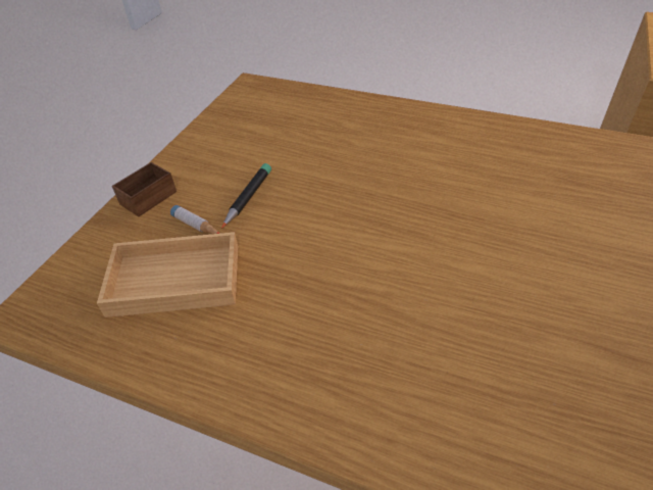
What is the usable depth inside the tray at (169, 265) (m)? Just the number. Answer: 0.021
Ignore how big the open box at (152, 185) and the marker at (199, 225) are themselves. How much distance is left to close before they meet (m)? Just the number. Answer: 0.040
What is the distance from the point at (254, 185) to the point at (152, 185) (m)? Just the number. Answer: 0.143
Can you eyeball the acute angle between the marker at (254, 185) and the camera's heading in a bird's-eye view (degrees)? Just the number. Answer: 24
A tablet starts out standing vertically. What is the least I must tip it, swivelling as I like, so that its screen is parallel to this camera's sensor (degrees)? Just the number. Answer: 45
